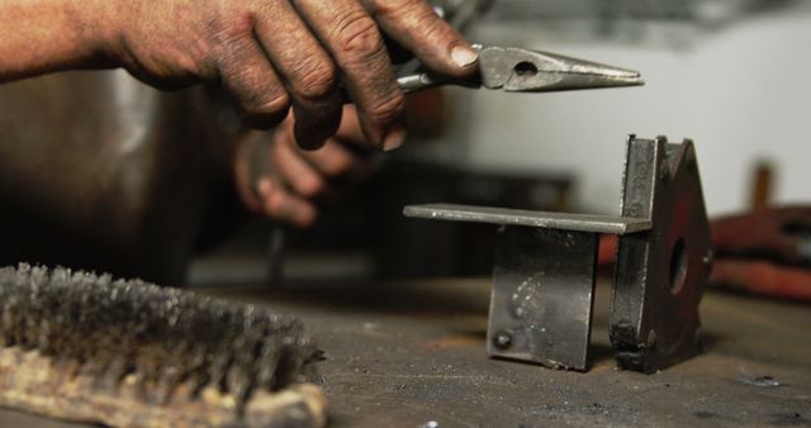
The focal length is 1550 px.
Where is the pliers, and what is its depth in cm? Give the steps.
Location: (525, 74)
Edges: (398, 79), (639, 74)
Span in pixels = √((639 − 398)² + (79 − 74)²) = 241 px
Physical span ≈ 9.8 cm
Distance = focal length × physical span ÷ span in pixels = 1550 × 9.8 ÷ 241 = 63.0 cm
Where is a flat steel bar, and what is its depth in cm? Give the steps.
Location: (530, 219)
Edges: (403, 209), (649, 227)
Span in pixels = √((649 − 403)² + (227 − 209)²) = 247 px
Physical span ≈ 9.5 cm
Distance = focal length × physical span ÷ span in pixels = 1550 × 9.5 ÷ 247 = 59.6 cm
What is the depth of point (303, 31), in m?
0.626
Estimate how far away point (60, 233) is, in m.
0.907
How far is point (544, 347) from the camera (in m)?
0.622
